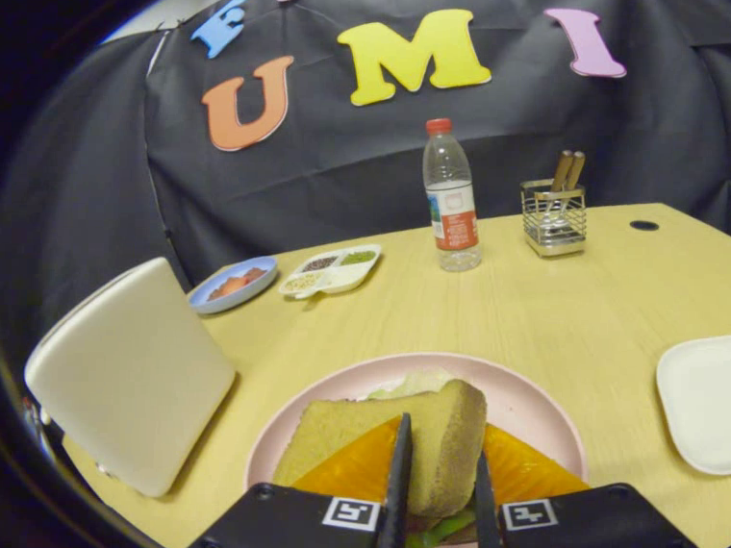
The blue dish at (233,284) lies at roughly 23.0 in from the camera.
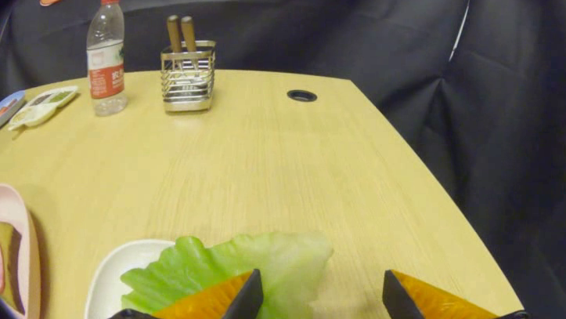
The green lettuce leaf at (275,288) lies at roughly 5.7 in from the camera.
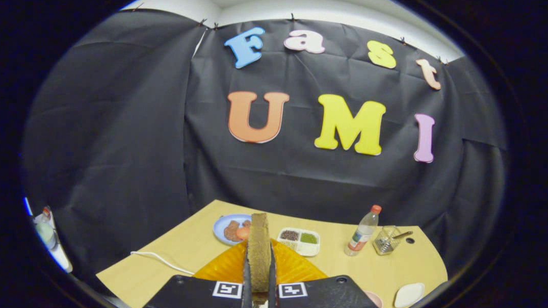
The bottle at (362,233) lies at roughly 15.8 in from the camera.
